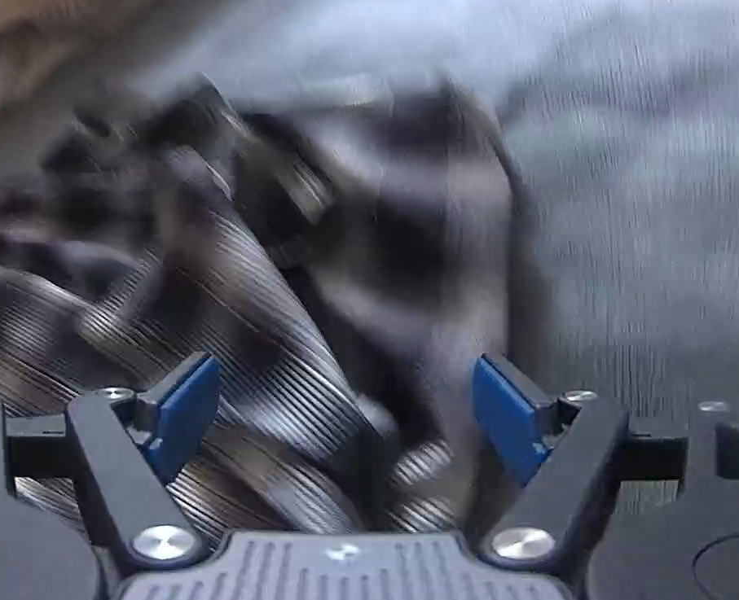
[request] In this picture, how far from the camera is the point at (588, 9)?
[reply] I'd say 30.9 cm.
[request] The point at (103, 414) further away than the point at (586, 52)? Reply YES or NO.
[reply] NO
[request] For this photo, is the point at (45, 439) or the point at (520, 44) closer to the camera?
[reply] The point at (45, 439) is nearer the lens.
